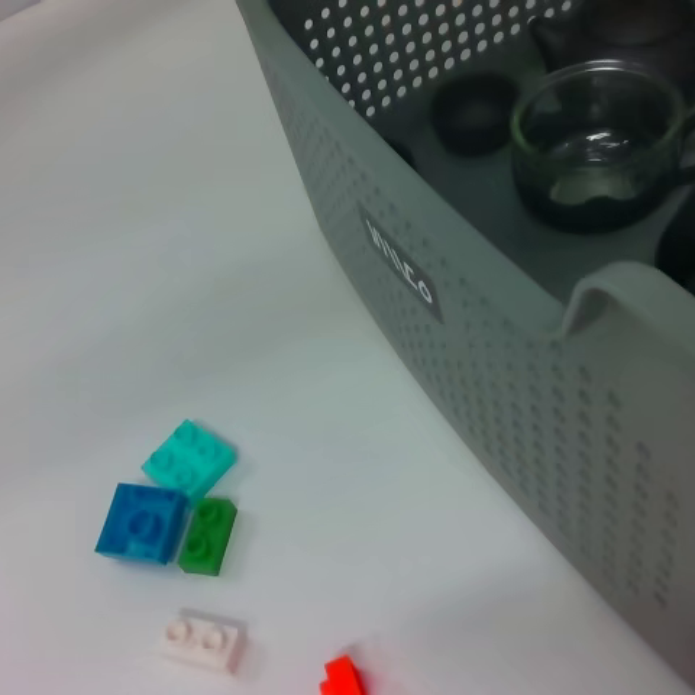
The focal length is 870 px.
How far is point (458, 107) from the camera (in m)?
0.466
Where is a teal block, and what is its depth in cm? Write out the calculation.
Position in the image: (193, 459)
Edge pixels: (167, 487), (215, 435)
Size in the image = √((215 - 167)² + (487 - 435)²) = 71 px
Actual size ≈ 3.1 cm
Depth = focal length · actual size / size in the image = 870 · 3.1 / 71 = 38.0 cm
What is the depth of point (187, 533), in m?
0.372
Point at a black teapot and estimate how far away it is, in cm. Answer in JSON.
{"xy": [659, 35], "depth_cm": 43.1}
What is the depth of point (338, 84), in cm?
45.9
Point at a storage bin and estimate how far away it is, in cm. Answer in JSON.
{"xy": [611, 401], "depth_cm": 20.4}
